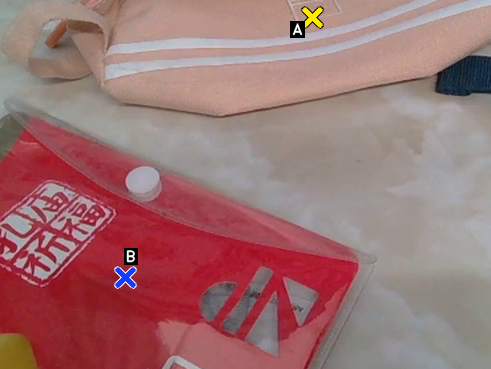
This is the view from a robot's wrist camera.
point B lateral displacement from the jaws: 5.4cm left.
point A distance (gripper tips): 18.8cm.
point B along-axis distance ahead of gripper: 6.7cm.
